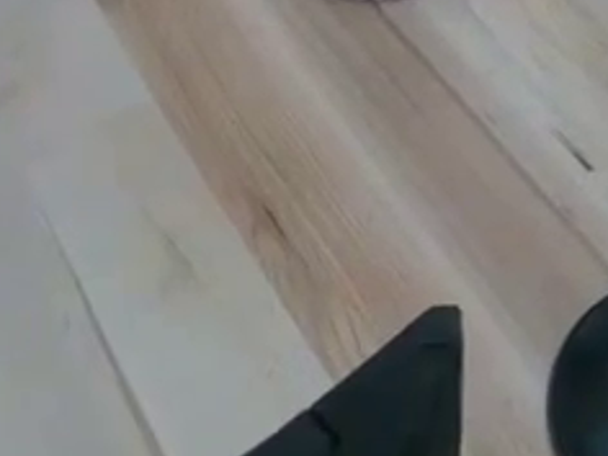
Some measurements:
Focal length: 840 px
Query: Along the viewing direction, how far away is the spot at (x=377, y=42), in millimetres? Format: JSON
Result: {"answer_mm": 270}
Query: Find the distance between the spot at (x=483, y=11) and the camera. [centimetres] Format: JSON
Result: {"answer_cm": 26.7}
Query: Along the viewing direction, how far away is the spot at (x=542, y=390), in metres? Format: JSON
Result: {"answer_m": 0.206}
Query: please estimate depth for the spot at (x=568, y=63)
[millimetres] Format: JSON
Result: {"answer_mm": 250}
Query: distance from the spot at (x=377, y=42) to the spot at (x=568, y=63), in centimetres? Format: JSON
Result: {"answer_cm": 6.2}
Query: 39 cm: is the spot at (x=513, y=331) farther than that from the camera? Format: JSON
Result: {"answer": false}
